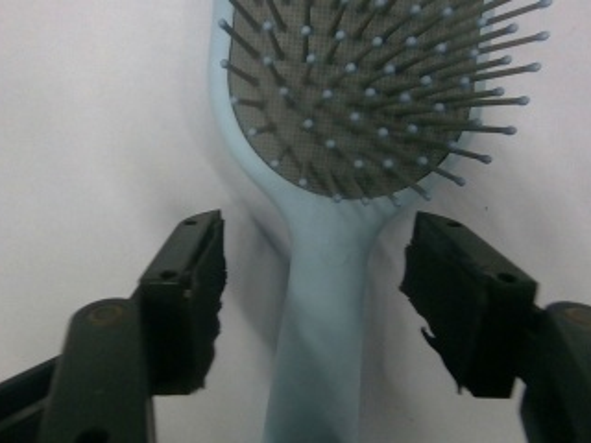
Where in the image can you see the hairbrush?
(325, 277)
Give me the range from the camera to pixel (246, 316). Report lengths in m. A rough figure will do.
0.12
